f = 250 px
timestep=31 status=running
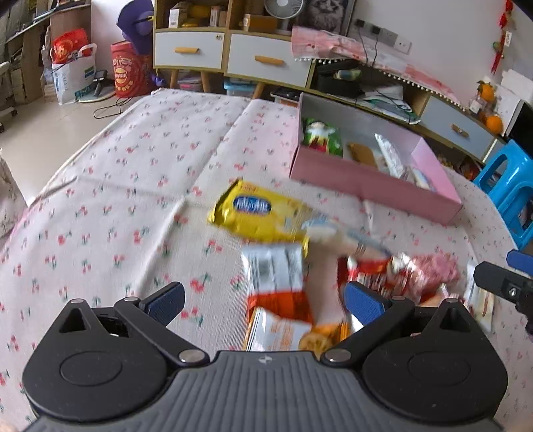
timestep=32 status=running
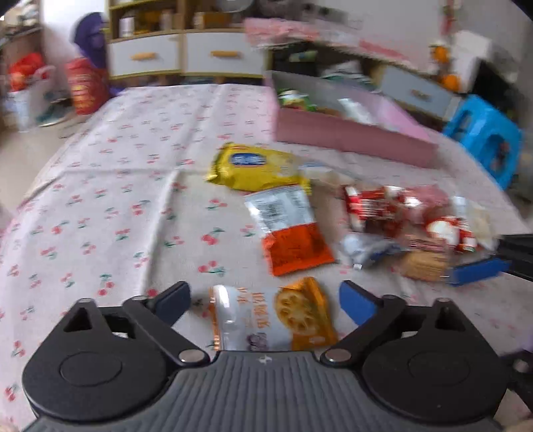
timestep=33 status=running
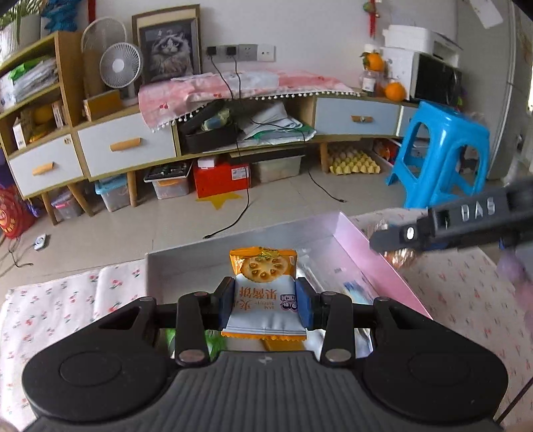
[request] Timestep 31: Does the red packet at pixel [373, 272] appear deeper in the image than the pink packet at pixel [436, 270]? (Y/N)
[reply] N
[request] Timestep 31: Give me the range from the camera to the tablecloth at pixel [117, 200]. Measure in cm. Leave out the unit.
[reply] 22.8
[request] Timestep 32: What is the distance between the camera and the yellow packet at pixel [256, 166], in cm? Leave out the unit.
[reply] 21.5
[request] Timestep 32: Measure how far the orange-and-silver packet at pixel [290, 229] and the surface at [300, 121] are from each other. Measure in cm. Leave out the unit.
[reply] 15.4
